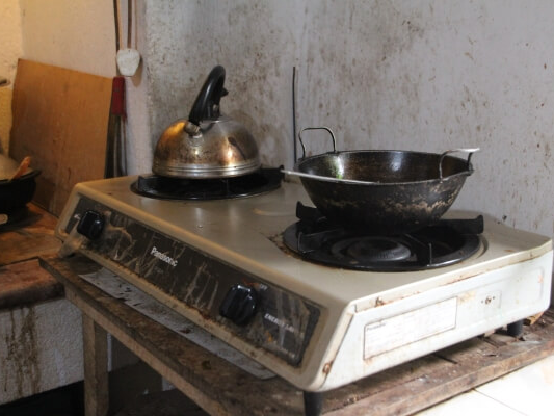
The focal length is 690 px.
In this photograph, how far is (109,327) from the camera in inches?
49.4

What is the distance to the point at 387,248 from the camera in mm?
1037

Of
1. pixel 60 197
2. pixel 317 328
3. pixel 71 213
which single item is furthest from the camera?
pixel 60 197

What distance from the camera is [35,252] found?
1.79m

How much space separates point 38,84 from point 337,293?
1686mm

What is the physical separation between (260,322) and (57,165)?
138 cm

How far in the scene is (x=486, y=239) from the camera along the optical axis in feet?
3.49

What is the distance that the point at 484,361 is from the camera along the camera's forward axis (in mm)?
1005

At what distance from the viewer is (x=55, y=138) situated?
7.00 feet

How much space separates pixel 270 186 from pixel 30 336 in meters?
0.69

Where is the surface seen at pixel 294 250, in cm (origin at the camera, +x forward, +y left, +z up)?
(103, -3, -6)

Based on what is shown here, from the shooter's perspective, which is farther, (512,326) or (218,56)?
(218,56)

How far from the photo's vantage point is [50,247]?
183 centimetres

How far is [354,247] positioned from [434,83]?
0.51 meters

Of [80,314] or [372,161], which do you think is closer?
[372,161]

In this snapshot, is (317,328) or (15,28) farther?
(15,28)

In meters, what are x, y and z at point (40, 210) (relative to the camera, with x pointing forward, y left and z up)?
(2.18, 0.74, -0.01)

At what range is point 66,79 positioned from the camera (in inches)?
81.9

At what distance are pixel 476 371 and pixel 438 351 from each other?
2.8 inches

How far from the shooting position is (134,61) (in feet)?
5.52

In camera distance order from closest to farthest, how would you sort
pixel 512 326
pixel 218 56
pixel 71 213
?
pixel 512 326 < pixel 71 213 < pixel 218 56

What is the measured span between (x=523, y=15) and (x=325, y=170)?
1.50ft

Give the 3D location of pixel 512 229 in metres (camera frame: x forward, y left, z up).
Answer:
(1.11, -0.38, -0.03)
